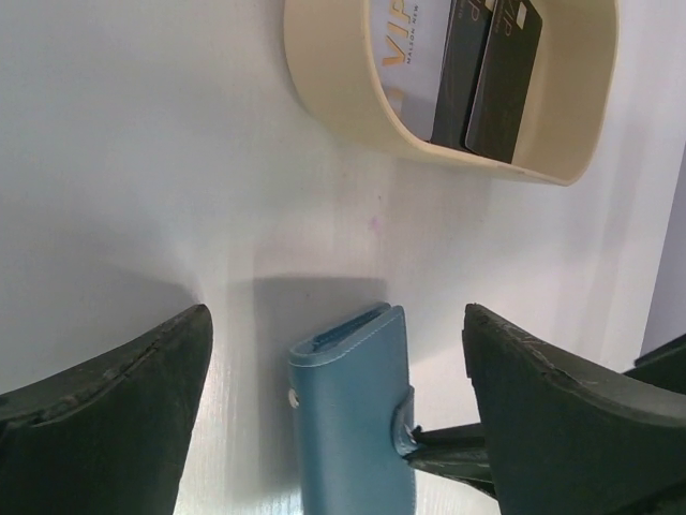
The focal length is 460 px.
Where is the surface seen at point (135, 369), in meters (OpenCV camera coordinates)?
(-0.043, 0.023, 0.094)

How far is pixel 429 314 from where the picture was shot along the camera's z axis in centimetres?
24.7

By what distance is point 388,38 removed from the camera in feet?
0.58

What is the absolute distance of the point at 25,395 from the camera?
0.08 meters

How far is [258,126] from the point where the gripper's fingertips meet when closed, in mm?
67

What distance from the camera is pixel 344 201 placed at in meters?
0.19

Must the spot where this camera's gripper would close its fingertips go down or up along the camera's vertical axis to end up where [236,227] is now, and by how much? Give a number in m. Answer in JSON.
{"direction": "up", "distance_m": 0.028}

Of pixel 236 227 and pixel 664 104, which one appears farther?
pixel 664 104

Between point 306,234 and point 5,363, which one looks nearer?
point 5,363

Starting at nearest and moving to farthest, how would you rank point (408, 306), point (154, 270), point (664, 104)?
point (154, 270) → point (408, 306) → point (664, 104)

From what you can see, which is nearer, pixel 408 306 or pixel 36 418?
pixel 36 418

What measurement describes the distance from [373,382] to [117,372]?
0.11 metres

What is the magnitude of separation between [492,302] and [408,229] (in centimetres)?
10.9

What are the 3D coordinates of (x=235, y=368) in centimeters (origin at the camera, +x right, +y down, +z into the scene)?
(-3.9, 4.0, 16.6)

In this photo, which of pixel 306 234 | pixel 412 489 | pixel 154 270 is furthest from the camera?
pixel 412 489

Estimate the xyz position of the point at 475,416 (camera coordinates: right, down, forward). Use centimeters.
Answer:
(9.0, 10.8, 31.1)

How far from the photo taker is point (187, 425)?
125 mm

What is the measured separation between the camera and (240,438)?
0.570 ft

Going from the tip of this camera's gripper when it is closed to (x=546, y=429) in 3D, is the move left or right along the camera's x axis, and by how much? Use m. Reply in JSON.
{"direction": "right", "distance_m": 0.042}

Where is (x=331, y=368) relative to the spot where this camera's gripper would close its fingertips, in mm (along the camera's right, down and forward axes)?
(-1, 20, 10)

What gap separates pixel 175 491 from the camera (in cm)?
11.6

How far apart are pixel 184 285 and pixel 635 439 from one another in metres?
0.12

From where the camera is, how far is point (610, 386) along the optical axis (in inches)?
3.18

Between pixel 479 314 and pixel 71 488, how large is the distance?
105 mm

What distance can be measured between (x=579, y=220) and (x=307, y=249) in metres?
0.29

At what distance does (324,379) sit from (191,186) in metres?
0.08

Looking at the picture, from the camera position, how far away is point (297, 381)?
0.16 m
